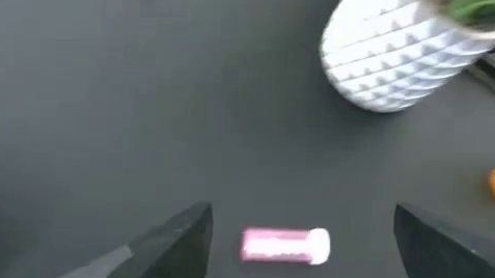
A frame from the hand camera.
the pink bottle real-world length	68 mm
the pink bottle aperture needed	24 mm
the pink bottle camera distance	259 mm
